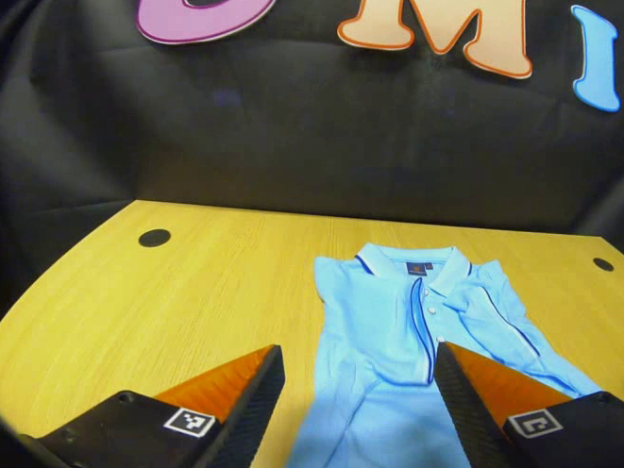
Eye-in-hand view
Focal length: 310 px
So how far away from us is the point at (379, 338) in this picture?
~262 mm.
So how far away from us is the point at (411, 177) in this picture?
~473 mm.
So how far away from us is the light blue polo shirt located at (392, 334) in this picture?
~266 mm.
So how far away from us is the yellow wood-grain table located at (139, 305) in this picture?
~295 mm.
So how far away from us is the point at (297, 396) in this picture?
~214 mm.
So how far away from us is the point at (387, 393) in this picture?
~209 mm.
